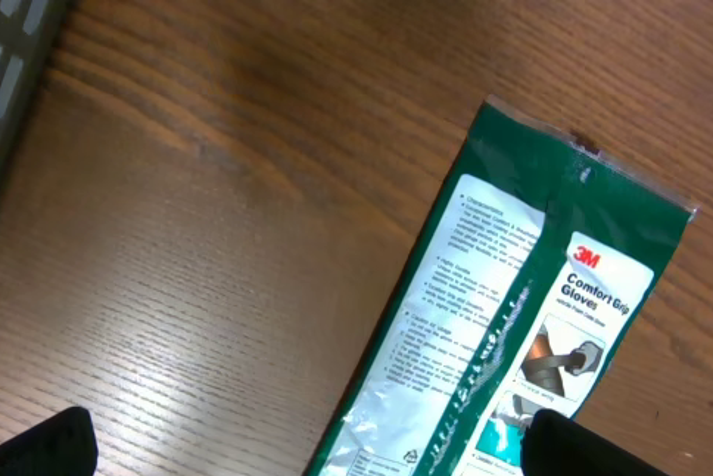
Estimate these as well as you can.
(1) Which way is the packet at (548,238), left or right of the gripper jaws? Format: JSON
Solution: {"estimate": "right"}
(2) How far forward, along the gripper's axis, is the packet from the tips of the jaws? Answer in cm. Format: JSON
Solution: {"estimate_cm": 16.9}
